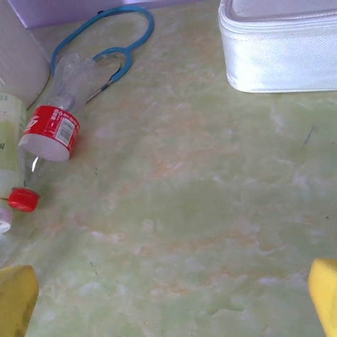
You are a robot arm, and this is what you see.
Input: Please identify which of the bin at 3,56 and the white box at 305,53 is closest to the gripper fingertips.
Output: The white box.
